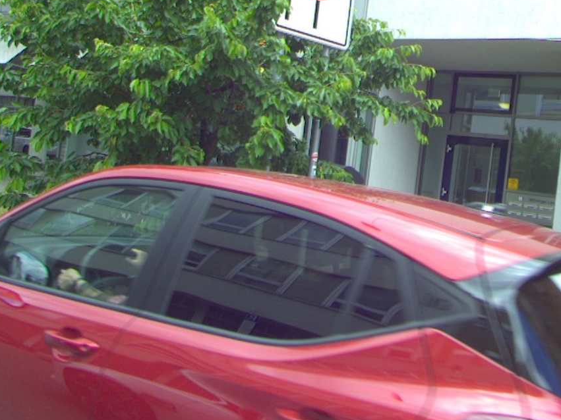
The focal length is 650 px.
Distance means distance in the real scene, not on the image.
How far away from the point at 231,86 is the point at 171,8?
0.89 m

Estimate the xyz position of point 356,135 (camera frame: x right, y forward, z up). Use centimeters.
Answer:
(90, 762, 85)

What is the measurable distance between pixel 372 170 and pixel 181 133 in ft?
22.1

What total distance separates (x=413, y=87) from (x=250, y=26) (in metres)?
2.40

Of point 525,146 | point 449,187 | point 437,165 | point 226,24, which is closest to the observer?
point 226,24

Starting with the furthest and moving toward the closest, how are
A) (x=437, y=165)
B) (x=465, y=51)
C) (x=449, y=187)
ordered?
(x=437, y=165) → (x=449, y=187) → (x=465, y=51)

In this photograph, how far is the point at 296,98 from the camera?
18.4 ft

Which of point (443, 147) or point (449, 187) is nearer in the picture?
point (449, 187)

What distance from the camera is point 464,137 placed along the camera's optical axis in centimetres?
1281

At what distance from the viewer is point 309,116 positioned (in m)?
5.55

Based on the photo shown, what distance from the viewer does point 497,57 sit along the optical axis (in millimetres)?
11096

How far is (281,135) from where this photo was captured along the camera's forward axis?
17.8 feet

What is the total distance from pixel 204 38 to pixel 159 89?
0.56 meters

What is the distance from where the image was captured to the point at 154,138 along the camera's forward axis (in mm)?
5648

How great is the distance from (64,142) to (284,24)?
249cm

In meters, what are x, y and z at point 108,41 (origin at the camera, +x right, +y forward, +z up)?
(-1.61, 6.22, 1.54)

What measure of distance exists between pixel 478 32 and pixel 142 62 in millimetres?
6360

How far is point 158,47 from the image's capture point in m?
5.89

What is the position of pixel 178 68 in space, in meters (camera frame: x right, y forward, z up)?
(-0.83, 5.44, 1.14)

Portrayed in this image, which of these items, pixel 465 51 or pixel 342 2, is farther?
pixel 465 51

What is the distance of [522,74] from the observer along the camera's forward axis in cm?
1209

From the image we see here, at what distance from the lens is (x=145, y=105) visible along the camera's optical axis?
5.60 metres

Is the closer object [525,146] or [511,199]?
[511,199]
